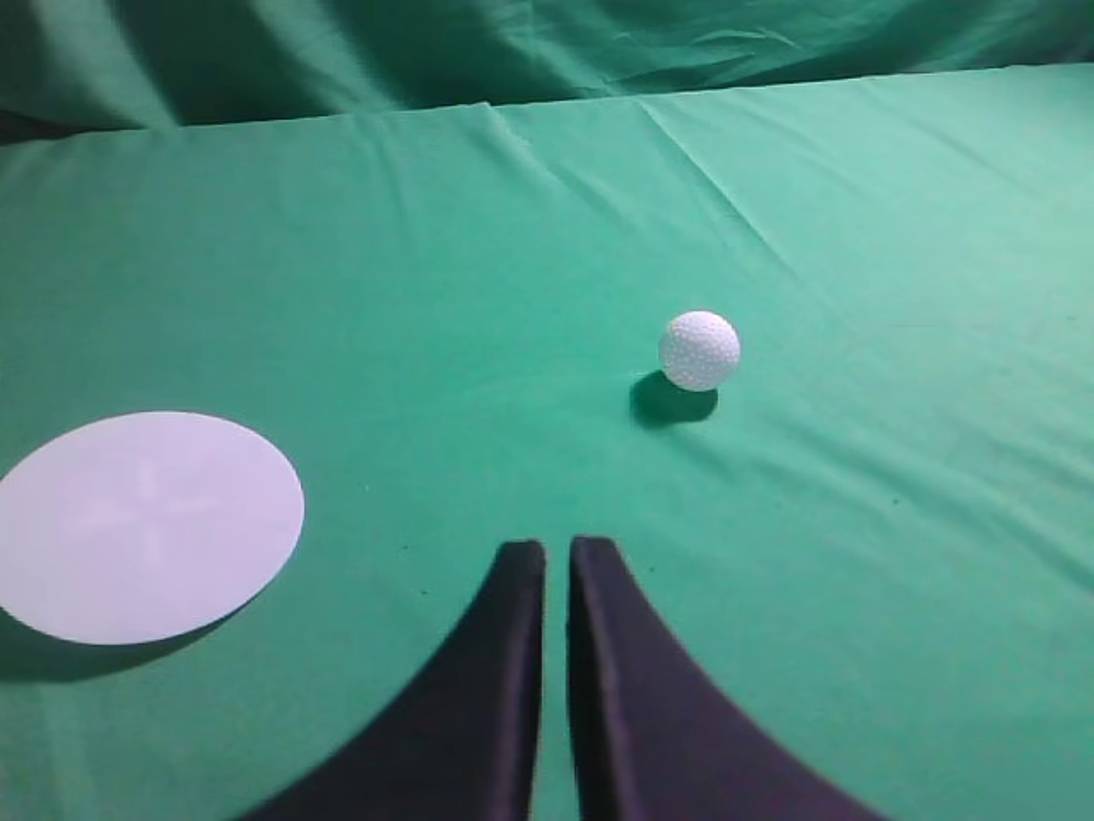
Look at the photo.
[request] Please tell me the depth of the ball as seen from the camera. [cm]
[reply] 39.3 cm
[request] I need the width of the ball. [cm]
[reply] 3.9 cm
[request] Guess how far the thin flat round white plate is from the lens. [cm]
[reply] 33.6 cm
